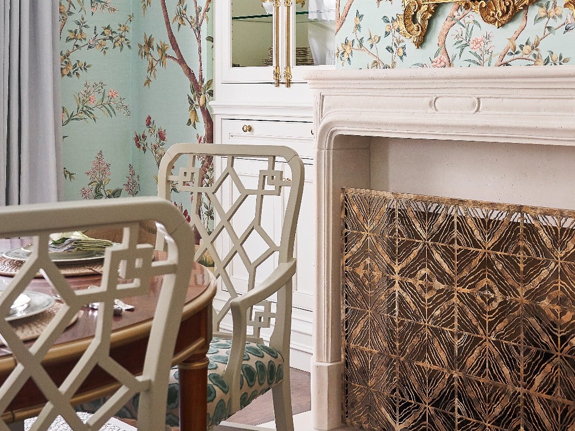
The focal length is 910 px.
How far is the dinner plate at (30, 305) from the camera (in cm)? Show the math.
Edge pixels: (5, 317), (54, 301)
Physical size ≈ 8.6 cm
Size in the image = √((54 − 5)² + (317 − 301)²) = 52 px
Depth = focal length × physical size ÷ size in the image = 910 × 8.6 ÷ 52 = 150.5 cm
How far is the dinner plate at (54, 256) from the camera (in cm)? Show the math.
Edge pixels: (1, 254), (103, 258)
Physical size ≈ 21.7 cm
Size in the image = √((103 − 1)² + (258 − 254)²) = 102 px
Depth = focal length × physical size ÷ size in the image = 910 × 21.7 ÷ 102 = 193.6 cm
